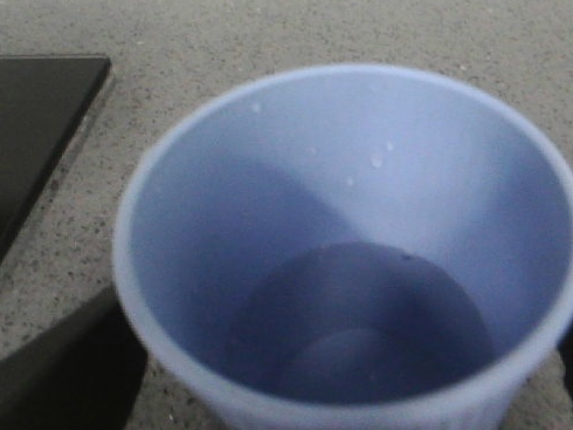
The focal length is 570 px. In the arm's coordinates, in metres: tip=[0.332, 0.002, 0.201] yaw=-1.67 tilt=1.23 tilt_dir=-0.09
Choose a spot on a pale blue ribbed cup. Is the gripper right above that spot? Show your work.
Pale blue ribbed cup: at (393, 349)
Spot straight below the gripper: below the picture
Error right in the picture ≈ 0.009 m
Error up in the picture ≈ 0.023 m
Picture right, in the arm's axes = (cos(yaw), sin(yaw)) = (cos(-1.67), sin(-1.67)) = (-0.099, -0.995)
Picture up, in the arm's axes = (-sin(yaw), cos(yaw)) = (0.995, -0.099)
Move = error right · picture right + error up · picture up = 0.009 · (-0.099, -0.995) + 0.023 · (0.995, -0.099) = (0.022, -0.011) m
New position = tip + move = (0.332, 0.002) + (0.022, -0.011) = (0.354, -0.009) m
Distance to move = √(0.022² + (-0.011)²) = 0.025 m
Lined up (within 0.02 m)? 0.025 ≥ 0.02, so no
